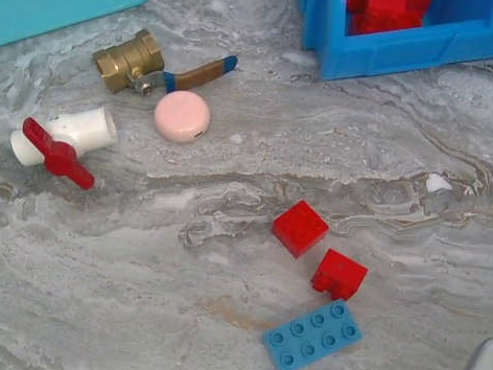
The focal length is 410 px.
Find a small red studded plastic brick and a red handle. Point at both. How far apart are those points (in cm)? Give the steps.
Small red studded plastic brick: pixel (299, 228), depth ≈ 31.7 cm
Red handle: pixel (62, 163), depth ≈ 31.6 cm
Offset in the image plane ≈ 19.0 cm
Depth offset = 31.7 - 31.6 = 0.1 cm
Distance = √(offset in the image plane² + depth offset²) = √(19.0² + 0.1²) = 19.0 cm
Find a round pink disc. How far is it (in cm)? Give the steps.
Pixel: (181, 113)
Edge pixels: (155, 117), (209, 117)
Apparent size = 209 - 155 = 54 px
True size ≈ 4.7 cm
Depth = focal length · true size / apparent size = 410 · 4.7 / 54 = 35.7 cm
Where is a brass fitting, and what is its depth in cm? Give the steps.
Pixel: (122, 63)
Edge pixels: (100, 75), (159, 46)
Apparent size = √((159 - 100)² + (75 - 46)²) = 66 px
True size ≈ 5.8 cm
Depth = focal length · true size / apparent size = 410 · 5.8 / 66 = 36.0 cm
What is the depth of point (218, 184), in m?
0.353
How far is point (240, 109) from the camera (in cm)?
38.2
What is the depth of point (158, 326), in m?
0.309
